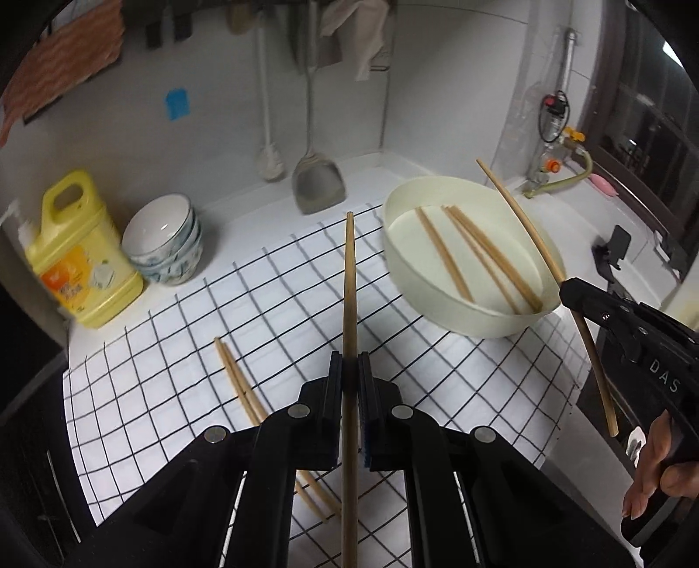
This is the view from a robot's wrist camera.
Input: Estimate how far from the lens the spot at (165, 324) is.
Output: 11.4in, roughly.
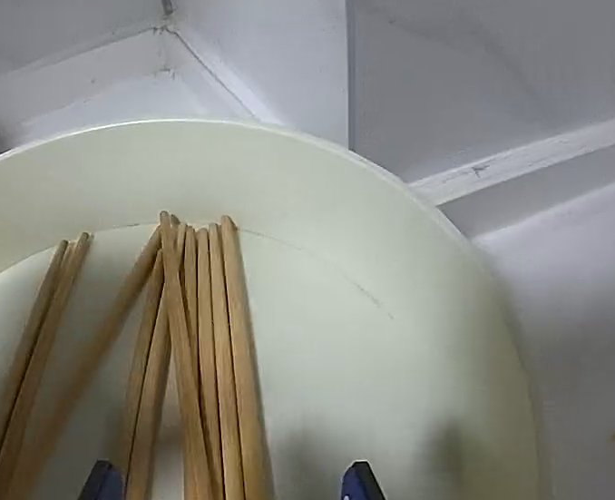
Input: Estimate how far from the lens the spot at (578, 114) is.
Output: 11.3in, roughly.
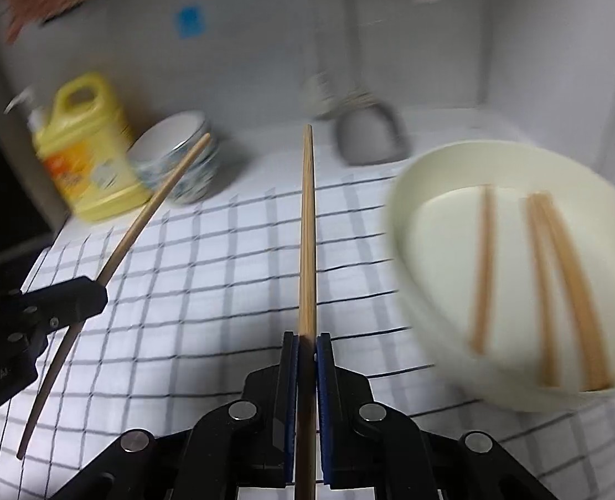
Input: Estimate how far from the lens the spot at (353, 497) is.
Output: 7.3in, roughly.
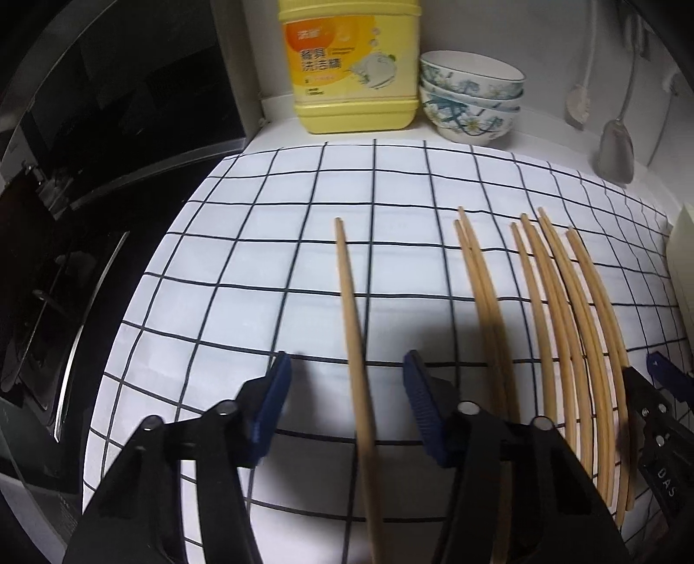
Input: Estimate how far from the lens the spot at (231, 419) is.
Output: 2.7in, roughly.
